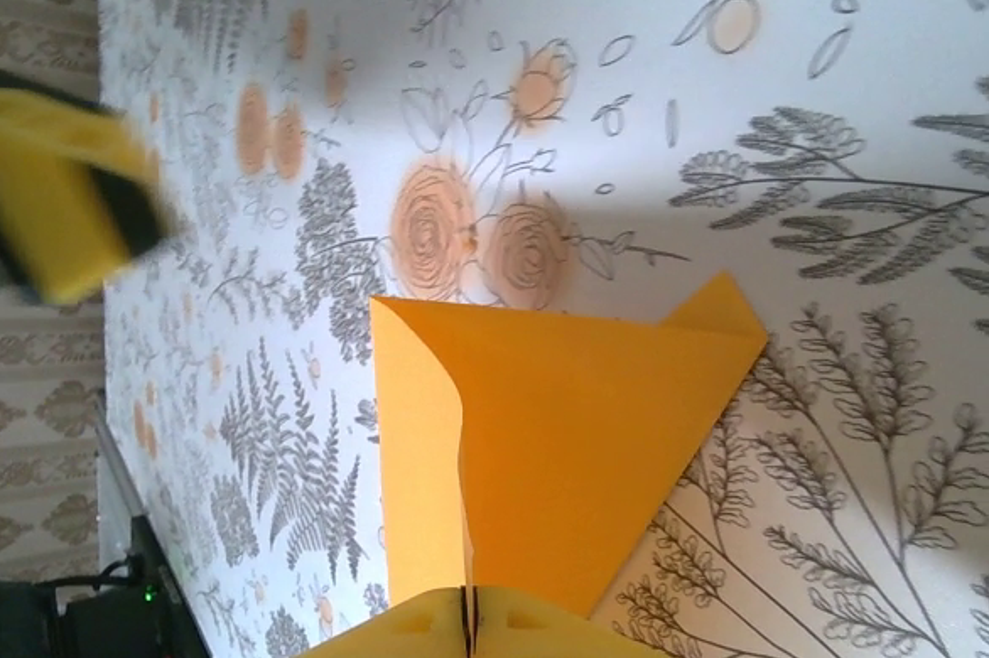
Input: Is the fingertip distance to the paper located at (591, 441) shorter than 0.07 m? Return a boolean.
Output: True
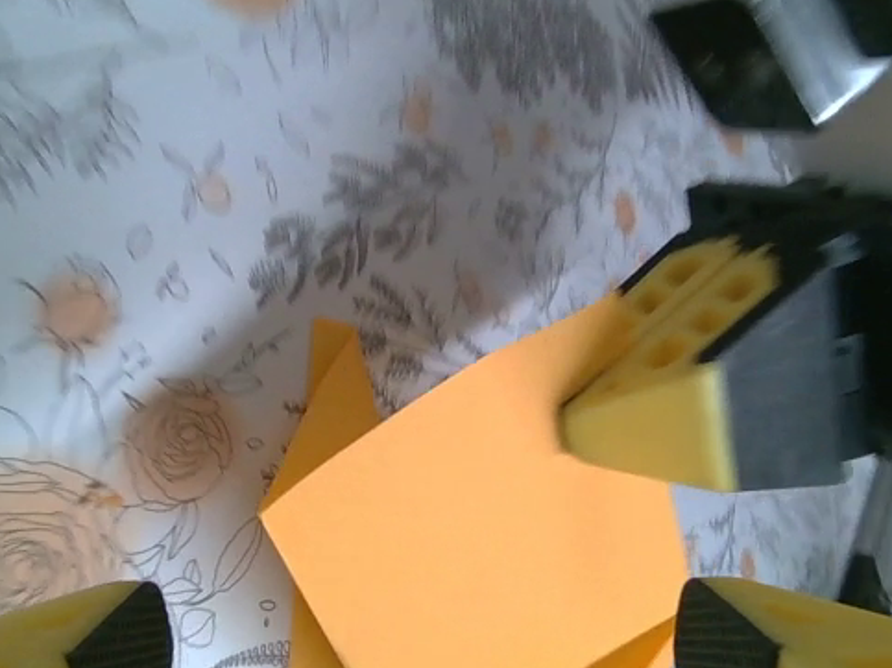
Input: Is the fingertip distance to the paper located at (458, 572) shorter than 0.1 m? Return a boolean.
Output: True
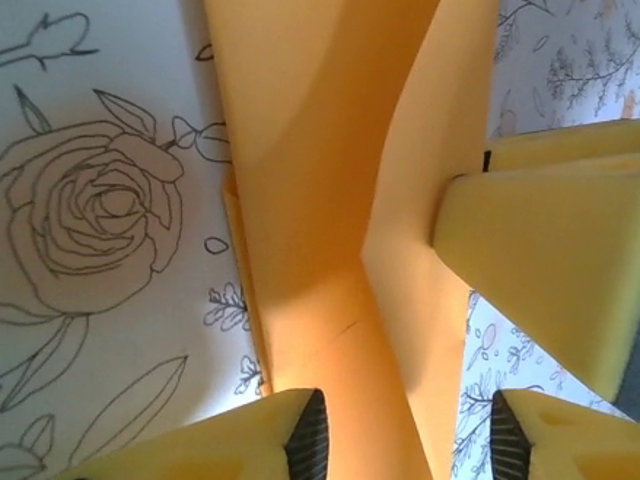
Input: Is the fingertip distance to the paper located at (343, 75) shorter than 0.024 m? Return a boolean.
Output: False
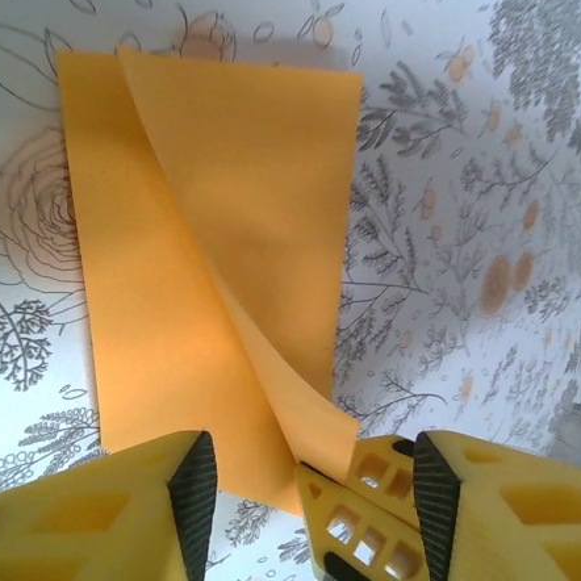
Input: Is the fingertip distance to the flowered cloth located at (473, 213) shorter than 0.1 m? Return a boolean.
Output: False
